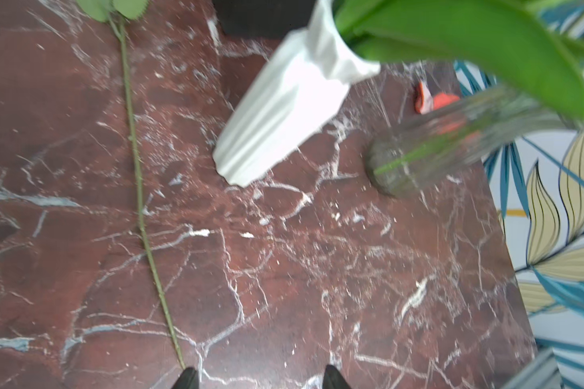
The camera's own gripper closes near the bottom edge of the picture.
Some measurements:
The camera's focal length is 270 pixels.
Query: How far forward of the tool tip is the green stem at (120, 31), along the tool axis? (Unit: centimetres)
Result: Something like 27.1 centimetres.
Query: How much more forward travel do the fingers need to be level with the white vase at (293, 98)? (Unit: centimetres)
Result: About 13.6 centimetres along the axis.
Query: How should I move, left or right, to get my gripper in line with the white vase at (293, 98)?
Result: Easy: right.
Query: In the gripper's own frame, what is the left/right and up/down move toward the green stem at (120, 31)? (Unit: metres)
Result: Aligning the claw with the green stem at (120, 31) in gripper coordinates takes 0.144 metres to the left and 0.130 metres up.
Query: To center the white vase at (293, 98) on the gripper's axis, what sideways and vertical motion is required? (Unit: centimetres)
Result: Move the gripper 2.3 centimetres to the right and 7.7 centimetres up.
